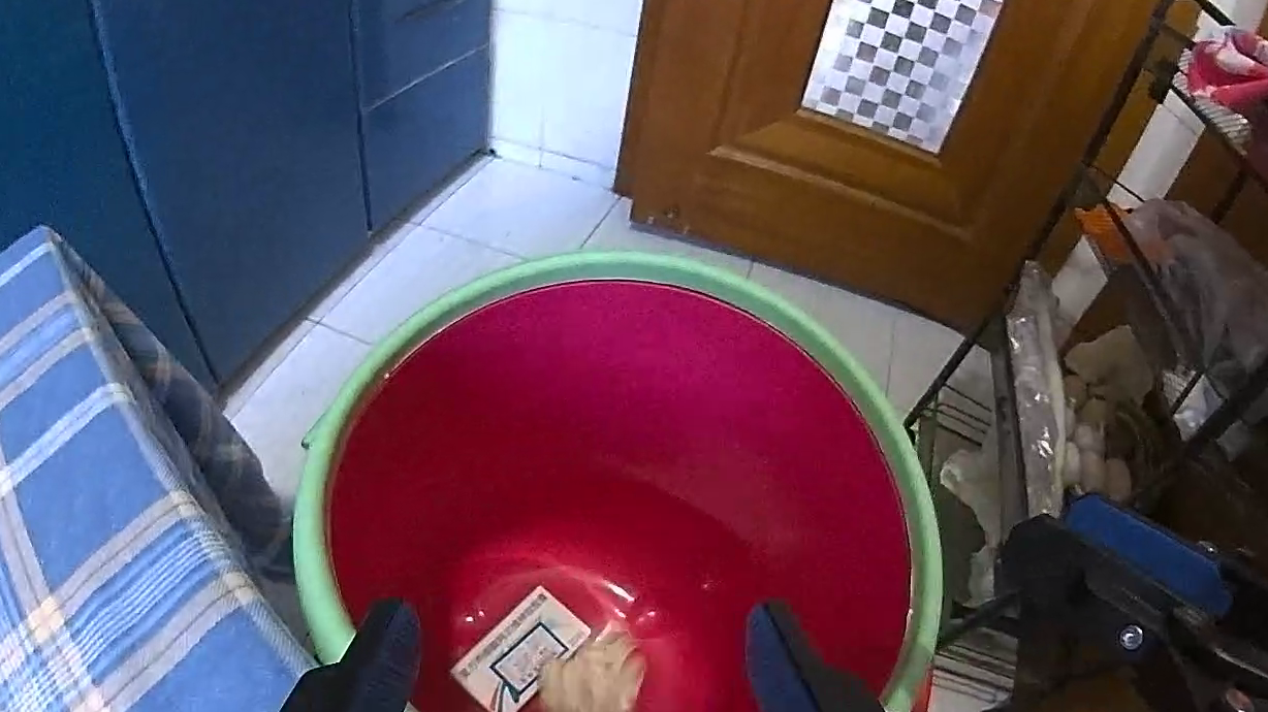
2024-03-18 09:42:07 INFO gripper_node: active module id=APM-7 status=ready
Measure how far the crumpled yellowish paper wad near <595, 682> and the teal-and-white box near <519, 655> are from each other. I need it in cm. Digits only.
5.2
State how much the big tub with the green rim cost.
can't tell from the photo
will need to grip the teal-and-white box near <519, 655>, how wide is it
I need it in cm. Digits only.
4.1
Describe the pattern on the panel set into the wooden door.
grey and white checkered
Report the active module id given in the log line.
The active module id is APM-7.
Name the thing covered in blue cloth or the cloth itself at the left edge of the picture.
a blue plaid cloth
